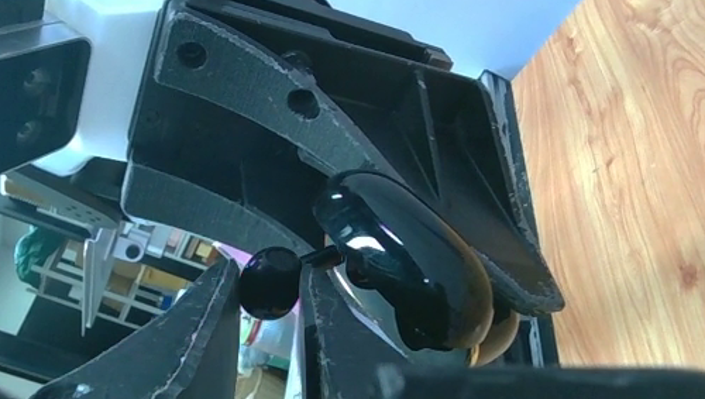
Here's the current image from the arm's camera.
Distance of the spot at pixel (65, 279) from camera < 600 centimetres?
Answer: Yes
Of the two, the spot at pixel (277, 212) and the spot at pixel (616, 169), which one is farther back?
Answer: spot at pixel (616, 169)
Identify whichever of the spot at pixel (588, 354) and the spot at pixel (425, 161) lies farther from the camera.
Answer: spot at pixel (588, 354)
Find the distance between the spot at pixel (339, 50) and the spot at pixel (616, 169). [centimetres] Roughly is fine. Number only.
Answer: 37
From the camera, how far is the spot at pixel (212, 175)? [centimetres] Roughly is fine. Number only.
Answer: 19
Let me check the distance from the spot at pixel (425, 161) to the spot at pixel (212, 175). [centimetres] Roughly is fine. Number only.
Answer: 7
